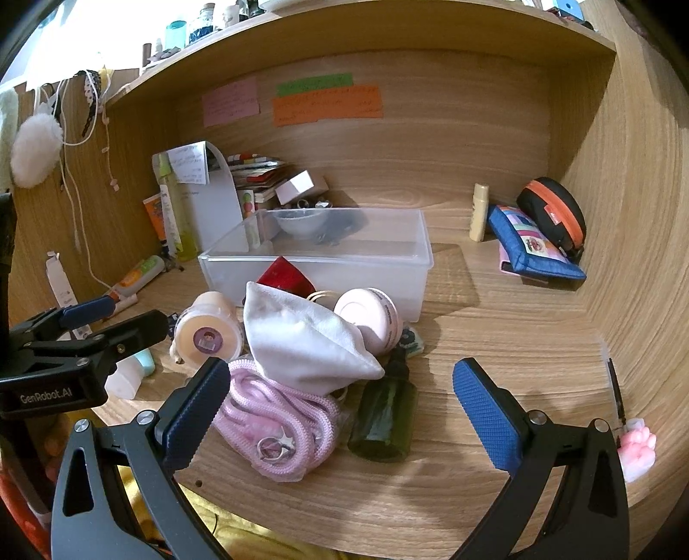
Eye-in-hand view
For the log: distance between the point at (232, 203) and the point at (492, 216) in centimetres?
43.8

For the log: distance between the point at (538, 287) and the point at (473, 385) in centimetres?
31.6

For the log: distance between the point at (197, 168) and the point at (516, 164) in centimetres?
53.8

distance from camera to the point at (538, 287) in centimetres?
30.1

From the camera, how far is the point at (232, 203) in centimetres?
41.3

